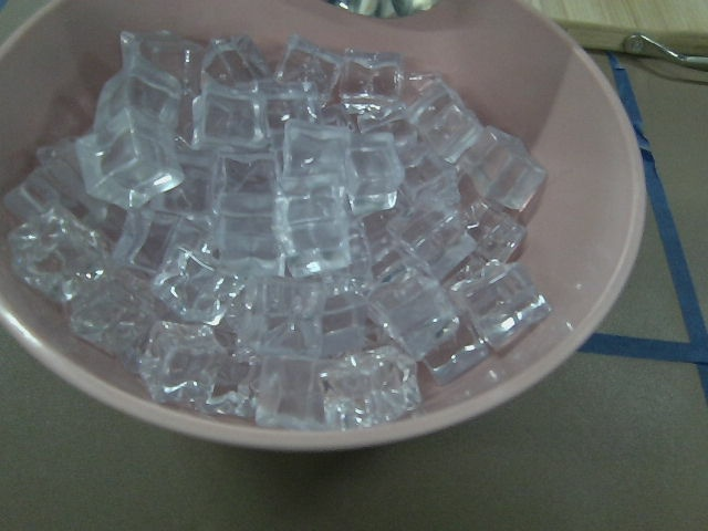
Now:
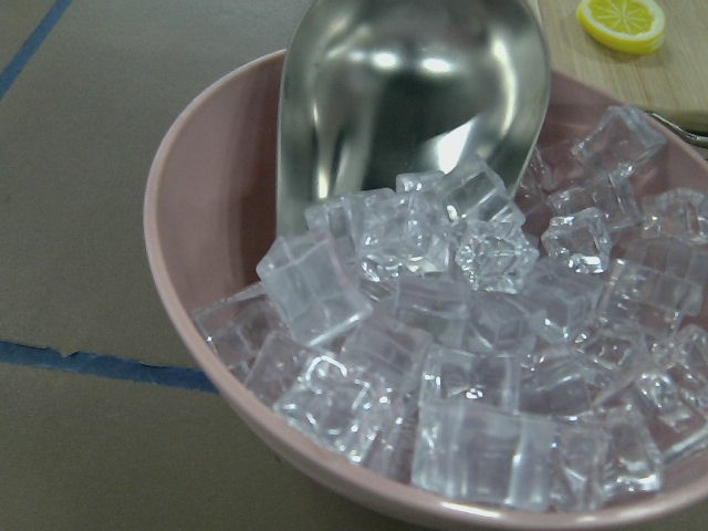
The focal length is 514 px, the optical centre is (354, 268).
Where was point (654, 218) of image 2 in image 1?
moved
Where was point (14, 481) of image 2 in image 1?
[6, 399]
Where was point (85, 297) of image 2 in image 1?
hidden
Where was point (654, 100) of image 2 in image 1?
[641, 22]
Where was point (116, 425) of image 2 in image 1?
hidden
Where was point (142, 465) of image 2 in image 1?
hidden
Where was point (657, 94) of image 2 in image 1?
[647, 17]
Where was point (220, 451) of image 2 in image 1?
hidden
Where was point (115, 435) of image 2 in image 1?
hidden
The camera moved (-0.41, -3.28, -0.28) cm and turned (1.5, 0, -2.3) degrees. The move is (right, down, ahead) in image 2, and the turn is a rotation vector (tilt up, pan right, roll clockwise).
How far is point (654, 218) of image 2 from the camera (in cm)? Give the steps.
Match in image 1: it moved, so can't triangulate
Depth by eye ≈ 20.7 cm
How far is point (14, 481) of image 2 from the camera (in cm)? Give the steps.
Match in image 1: (6, 399)
Lens distortion: small
With the camera's turn undone = (6, 399) rotated by (-1.5, 0, 2.3) degrees = (-2, 399)
Parallax in y = 399 − 481 = -82 px
Pixels from centre = 399 − 268 = 131 px
Depth = (focal length × move down − pixels from centre × move ahead) / parallax = (514 × (-3.28) − 131 × (-0.28)) / (-82) = (-1685.92 − (-36.68)) / (-82) = -1649.24 / (-82) = 20.1 cm
